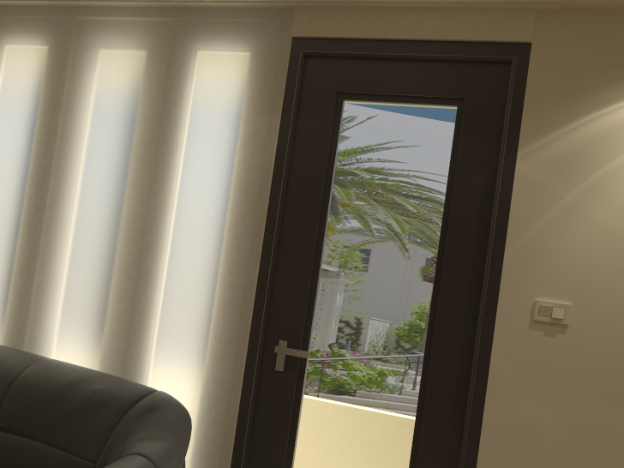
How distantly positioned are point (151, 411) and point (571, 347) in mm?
1655

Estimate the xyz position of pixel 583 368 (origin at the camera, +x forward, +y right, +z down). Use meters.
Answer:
(2.86, 1.01, 0.50)

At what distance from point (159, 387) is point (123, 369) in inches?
8.1

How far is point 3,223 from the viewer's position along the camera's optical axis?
12.2 ft

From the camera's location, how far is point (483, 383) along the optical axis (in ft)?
9.73

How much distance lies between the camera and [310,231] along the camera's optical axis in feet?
10.7

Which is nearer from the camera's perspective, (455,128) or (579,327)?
(579,327)

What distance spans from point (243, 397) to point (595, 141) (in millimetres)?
1762

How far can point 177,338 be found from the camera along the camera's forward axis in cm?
336

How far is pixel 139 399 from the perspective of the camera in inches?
122

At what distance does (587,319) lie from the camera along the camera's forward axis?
9.44 ft

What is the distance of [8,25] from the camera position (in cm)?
383

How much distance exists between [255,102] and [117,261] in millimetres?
967

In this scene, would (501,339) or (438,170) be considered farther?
(438,170)

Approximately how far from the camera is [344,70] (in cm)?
330

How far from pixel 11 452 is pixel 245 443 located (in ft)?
3.14

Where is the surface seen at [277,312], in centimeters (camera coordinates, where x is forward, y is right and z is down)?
(327, -15, 34)

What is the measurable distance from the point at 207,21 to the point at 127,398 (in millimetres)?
1719

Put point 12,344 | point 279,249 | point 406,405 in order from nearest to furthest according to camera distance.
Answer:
point 406,405 → point 279,249 → point 12,344

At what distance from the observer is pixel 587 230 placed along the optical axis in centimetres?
291

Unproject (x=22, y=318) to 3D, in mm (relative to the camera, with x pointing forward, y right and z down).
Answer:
(3620, -1399, 408)

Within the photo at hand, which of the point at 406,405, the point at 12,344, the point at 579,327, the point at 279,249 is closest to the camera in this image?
the point at 579,327
